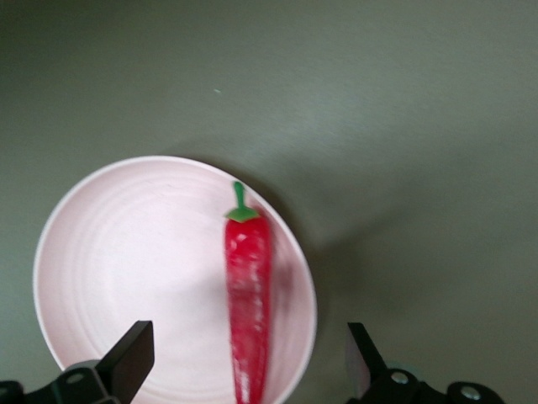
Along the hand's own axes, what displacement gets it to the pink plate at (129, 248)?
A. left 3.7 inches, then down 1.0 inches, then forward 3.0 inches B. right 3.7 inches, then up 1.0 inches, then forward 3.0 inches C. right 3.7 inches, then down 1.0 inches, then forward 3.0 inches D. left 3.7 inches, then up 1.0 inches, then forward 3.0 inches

D

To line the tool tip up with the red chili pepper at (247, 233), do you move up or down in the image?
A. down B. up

B

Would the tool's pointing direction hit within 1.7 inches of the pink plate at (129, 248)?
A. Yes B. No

B

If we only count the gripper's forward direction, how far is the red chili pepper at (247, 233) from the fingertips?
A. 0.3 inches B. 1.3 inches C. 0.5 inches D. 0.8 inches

B

